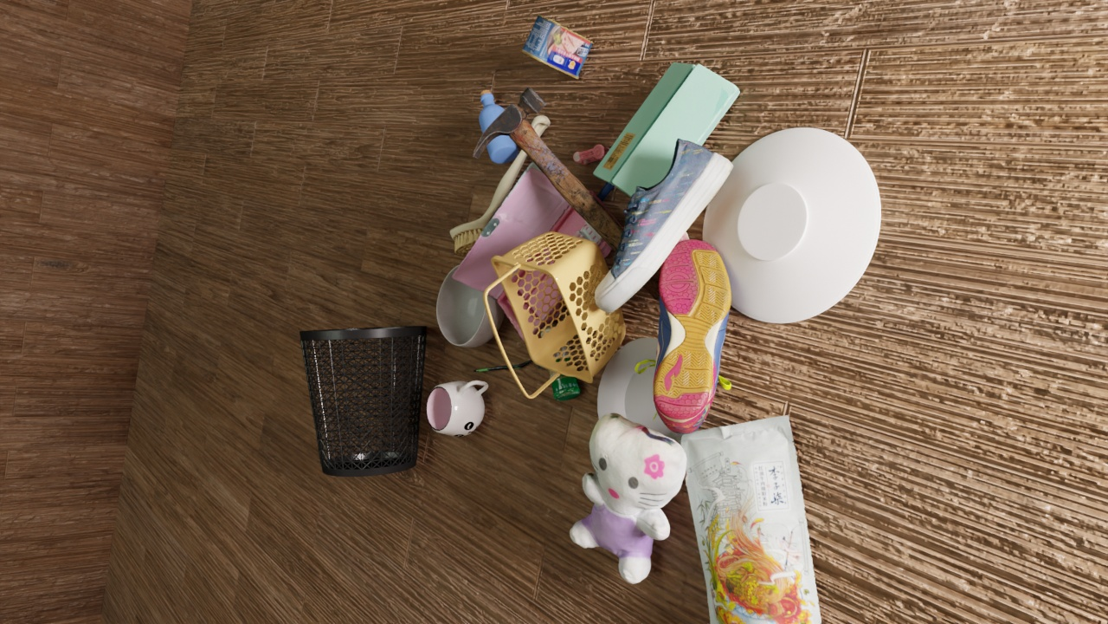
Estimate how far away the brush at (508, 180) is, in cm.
128.4
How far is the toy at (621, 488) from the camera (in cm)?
99.2
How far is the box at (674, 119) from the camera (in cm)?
102.8
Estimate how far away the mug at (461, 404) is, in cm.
128.6
